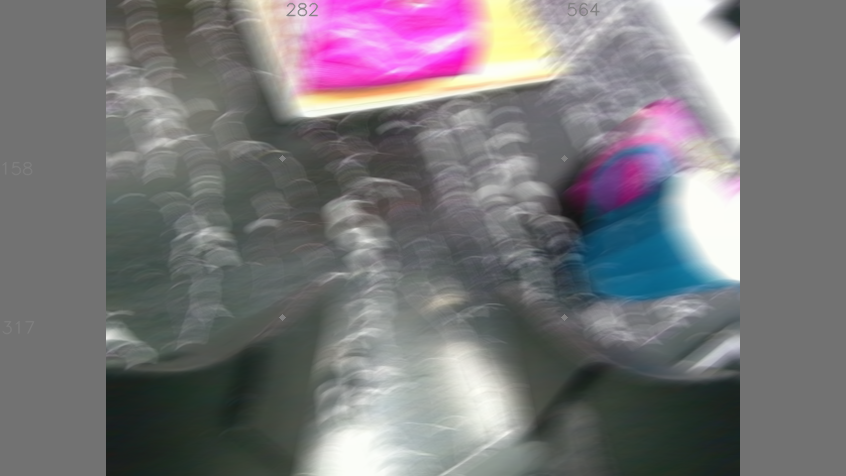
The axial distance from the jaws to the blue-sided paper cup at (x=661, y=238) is 88 millimeters.
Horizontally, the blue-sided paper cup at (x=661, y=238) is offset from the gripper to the right.
